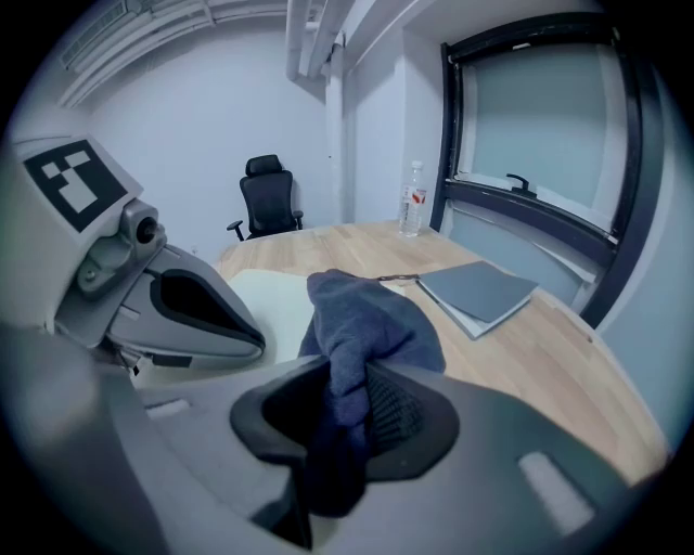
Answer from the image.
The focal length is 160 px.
Estimate the distance from the camera to the black office chair at (267, 199). [meters] Leave out the unit. 1.416
Quick one: depth of pixel (265, 197) in meters? Leave out the unit. 1.399
is the camera less than 0.04 meters away from the crumpled dark blue cloth at (363, 324)
(yes/no) No
camera to pixel (354, 147) distance pls
[meters] Leave out the unit. 1.212
farther from camera: pixel (215, 293) or pixel (442, 220)? pixel (442, 220)
In three-dimensional space, how far apart are the black office chair at (267, 199) and the crumpled dark blue cloth at (363, 324) in meters? Leave out the unit. 1.717
How far does the camera sit from pixel (339, 127) in meters? Leave out the unit. 0.998
